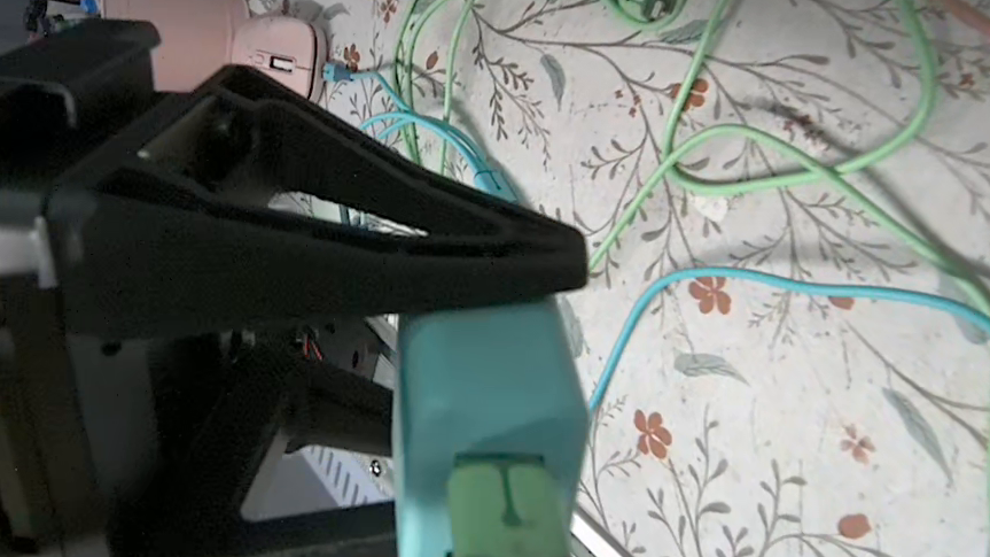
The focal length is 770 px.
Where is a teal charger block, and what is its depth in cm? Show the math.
Position in the image: (486, 395)
Edges: (395, 457), (583, 450)
Apparent size = sqrt((583 - 395)^2 + (457 - 450)^2) = 188 px
Real size: about 2.6 cm
Distance = focal length * real size / apparent size = 770 * 2.6 / 188 = 10.6 cm
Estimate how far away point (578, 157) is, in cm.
35.5
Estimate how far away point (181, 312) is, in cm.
10.9
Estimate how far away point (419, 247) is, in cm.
11.8
